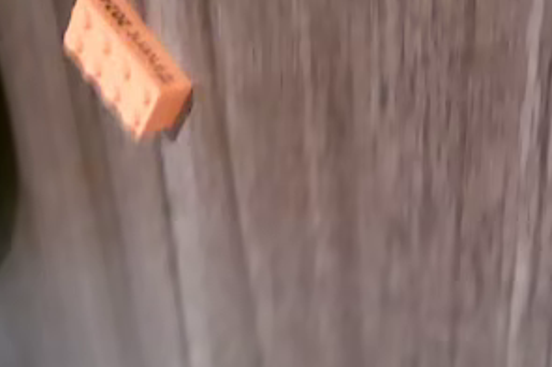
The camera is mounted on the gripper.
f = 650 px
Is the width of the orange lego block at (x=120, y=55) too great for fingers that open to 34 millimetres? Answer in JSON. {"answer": false}
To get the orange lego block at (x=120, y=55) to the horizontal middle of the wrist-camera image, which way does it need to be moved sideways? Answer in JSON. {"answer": "right"}
